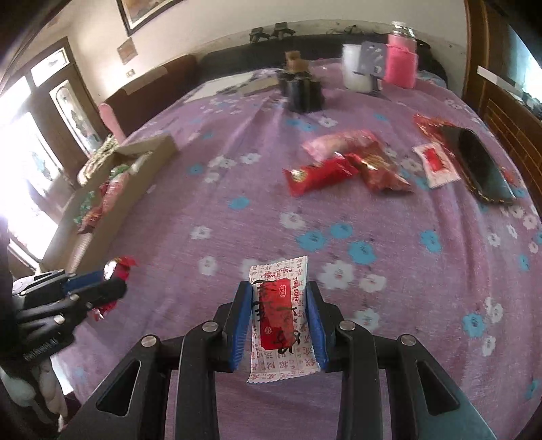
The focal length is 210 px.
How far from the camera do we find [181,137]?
33.6cm

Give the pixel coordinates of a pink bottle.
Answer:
(401, 61)

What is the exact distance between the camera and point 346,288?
13.9cm

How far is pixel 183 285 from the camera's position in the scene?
6.46 inches

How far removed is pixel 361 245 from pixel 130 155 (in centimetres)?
44.3

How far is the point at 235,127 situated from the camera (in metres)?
0.307

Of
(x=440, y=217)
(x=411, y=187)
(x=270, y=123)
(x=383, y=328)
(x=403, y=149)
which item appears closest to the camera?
(x=383, y=328)

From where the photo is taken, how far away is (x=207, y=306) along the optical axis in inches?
5.89

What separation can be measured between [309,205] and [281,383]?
0.485ft

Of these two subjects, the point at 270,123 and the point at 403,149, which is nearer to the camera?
the point at 403,149

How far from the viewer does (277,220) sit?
0.610 ft

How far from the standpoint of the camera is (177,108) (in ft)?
1.586

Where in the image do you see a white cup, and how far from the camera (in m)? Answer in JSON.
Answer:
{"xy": [351, 70], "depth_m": 0.300}

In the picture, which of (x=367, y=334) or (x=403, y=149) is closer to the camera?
(x=367, y=334)

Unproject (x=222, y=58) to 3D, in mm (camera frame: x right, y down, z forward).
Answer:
(-421, -1355, 1157)

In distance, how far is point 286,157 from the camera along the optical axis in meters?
0.236

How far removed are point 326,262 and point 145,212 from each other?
22.7 cm

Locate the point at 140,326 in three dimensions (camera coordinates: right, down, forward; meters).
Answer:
(-0.123, 0.084, 0.145)

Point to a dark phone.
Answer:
(481, 169)
